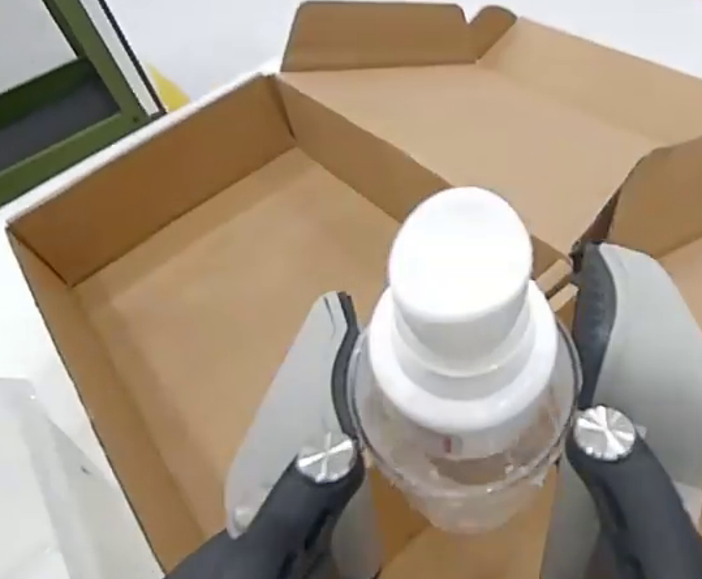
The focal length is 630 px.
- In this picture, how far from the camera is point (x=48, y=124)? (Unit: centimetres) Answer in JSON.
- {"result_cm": 118.1}
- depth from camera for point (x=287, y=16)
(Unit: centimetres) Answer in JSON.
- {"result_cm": 225.3}
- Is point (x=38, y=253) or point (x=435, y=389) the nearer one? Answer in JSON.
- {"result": "point (x=435, y=389)"}
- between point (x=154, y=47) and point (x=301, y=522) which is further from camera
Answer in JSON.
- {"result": "point (x=154, y=47)"}
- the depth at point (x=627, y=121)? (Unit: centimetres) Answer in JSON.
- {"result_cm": 44.0}
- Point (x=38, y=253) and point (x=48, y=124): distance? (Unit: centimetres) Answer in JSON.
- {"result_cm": 80.6}
